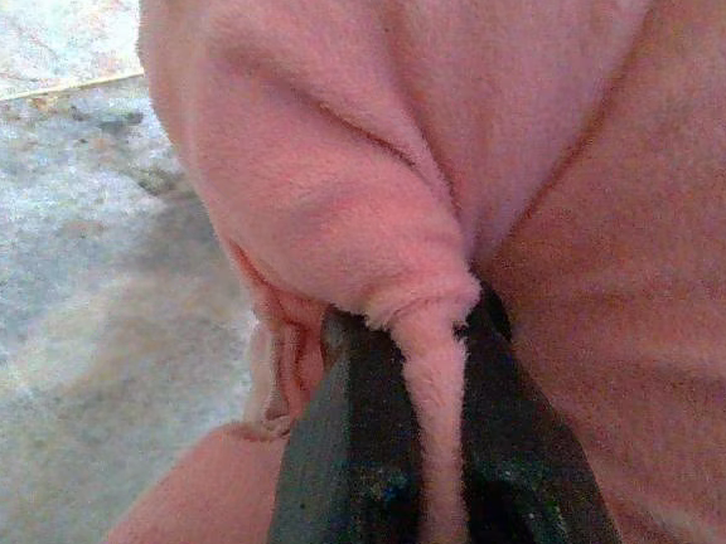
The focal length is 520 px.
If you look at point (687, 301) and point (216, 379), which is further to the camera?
point (216, 379)

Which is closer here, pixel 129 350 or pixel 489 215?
pixel 489 215

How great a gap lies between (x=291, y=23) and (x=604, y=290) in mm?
60

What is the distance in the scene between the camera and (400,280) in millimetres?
67

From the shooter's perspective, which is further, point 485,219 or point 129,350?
point 129,350

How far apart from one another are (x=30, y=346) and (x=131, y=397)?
61 mm

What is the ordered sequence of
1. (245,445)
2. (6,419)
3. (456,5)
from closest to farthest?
(456,5), (245,445), (6,419)

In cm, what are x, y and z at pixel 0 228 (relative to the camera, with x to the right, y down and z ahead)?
(-20.7, -2.5, 29.6)

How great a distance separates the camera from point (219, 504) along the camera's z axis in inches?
3.67

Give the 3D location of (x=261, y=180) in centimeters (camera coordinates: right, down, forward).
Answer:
(-1.4, -1.3, 7.4)

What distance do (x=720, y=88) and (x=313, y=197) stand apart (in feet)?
0.175

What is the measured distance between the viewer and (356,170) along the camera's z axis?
0.231 ft

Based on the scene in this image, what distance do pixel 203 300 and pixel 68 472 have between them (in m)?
0.122

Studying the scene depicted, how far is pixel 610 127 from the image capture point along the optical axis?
0.236 feet

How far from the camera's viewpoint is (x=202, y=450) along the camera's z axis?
0.107 meters

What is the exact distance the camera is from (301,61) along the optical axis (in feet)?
0.222

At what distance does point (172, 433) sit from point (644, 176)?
307 mm

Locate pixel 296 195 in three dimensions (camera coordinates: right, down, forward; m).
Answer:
(-0.009, -0.010, 0.072)

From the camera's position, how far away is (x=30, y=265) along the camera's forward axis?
299 mm

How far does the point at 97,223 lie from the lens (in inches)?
12.54

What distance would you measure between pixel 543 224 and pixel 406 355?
3.6cm

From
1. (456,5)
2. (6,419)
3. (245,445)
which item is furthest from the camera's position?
(6,419)

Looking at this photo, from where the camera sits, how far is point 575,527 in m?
0.052
